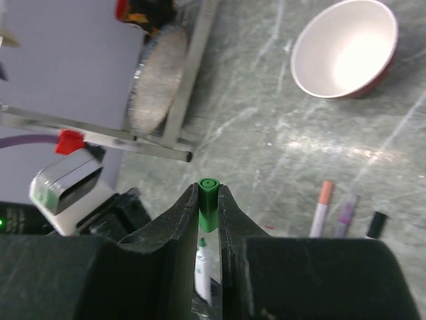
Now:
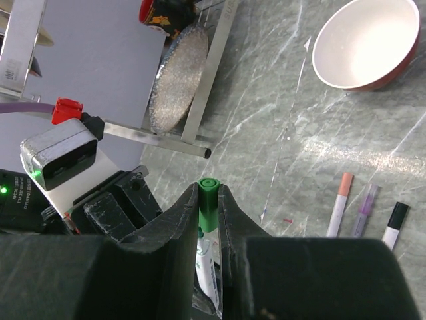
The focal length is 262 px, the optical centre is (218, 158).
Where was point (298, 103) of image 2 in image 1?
[279, 108]
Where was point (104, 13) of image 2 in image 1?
[77, 9]
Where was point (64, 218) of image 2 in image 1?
hidden
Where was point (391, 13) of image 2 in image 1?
[369, 21]
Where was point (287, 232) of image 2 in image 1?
hidden
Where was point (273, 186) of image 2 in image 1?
[254, 192]
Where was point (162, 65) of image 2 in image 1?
[141, 64]
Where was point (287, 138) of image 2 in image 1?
[269, 143]
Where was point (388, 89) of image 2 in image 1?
[366, 97]
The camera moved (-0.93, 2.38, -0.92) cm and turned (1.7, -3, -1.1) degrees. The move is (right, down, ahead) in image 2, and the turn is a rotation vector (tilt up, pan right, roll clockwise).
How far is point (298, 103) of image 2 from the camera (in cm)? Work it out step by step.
Same point in image 1: (279, 108)
Lens distortion: small
Without the rotation = (279, 108) rotated by (-1.7, 3, 1.1) degrees = (294, 117)
Shift in y = 117 - 103 = 14 px
Pixels from centre = 117 - 158 = -41 px
Depth = (focal length * move down - pixels from centre * move ahead) / shift = (262 * 2.38 - (-41) * (-0.92)) / 14 = (623.56 - 37.72) / 14 = 585.84 / 14 = 41.8 cm
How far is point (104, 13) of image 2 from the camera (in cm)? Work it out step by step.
Same point in image 1: (77, 9)
Lens distortion: small
Without the rotation = (77, 9) rotated by (-1.7, 3, 1.1) degrees = (99, 20)
Shift in y = 20 - 13 = 7 px, too small to triangulate
Estimated depth ≈ 70.9 cm
